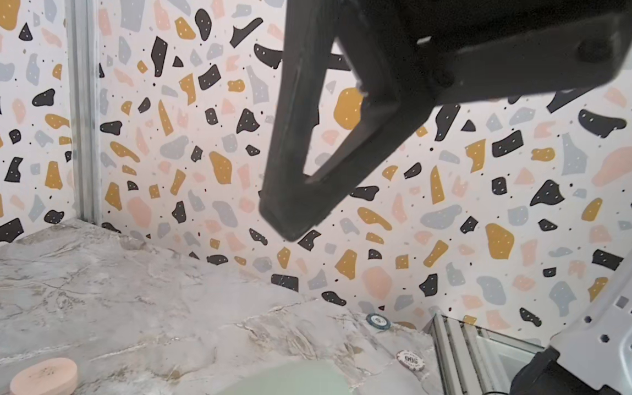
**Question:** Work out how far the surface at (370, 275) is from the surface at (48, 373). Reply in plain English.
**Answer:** A straight line from the surface at (370, 275) to the surface at (48, 373) would be 53.5 cm long.

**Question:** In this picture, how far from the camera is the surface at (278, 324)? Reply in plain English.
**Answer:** From the lens, the surface at (278, 324) is about 53.4 cm away.

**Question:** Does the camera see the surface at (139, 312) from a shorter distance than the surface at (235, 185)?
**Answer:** yes

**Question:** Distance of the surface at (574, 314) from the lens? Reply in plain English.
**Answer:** Seen from the camera, the surface at (574, 314) lies at a depth of 67.2 cm.

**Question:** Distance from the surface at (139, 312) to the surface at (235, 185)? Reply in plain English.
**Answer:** The distance from the surface at (235, 185) to the surface at (139, 312) is 29.9 cm.

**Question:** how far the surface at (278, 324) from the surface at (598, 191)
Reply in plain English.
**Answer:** The surface at (278, 324) and the surface at (598, 191) are 52.7 cm apart.

